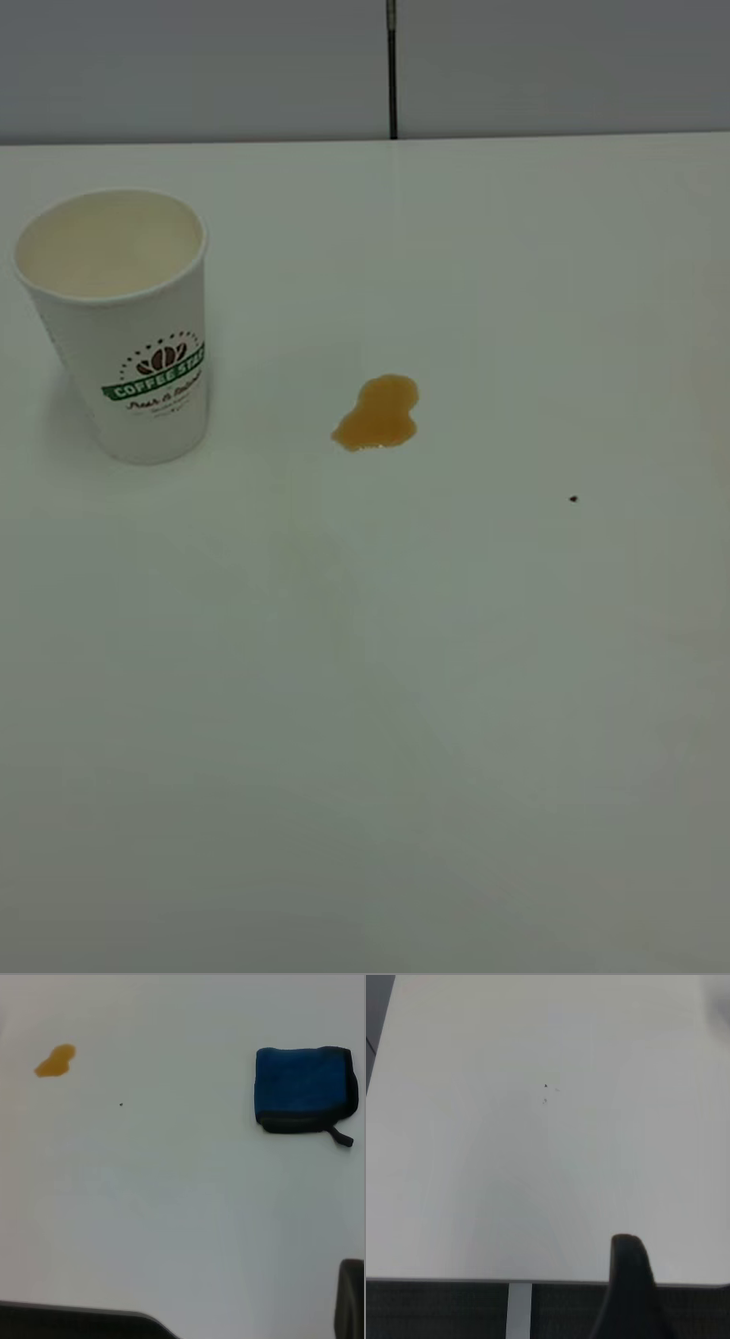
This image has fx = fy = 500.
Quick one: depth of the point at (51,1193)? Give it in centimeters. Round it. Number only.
55

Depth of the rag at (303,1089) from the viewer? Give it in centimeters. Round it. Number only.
57

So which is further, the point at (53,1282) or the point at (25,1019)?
point at (25,1019)

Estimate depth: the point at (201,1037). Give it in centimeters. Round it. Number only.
65

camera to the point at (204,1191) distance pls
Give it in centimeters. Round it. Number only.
53

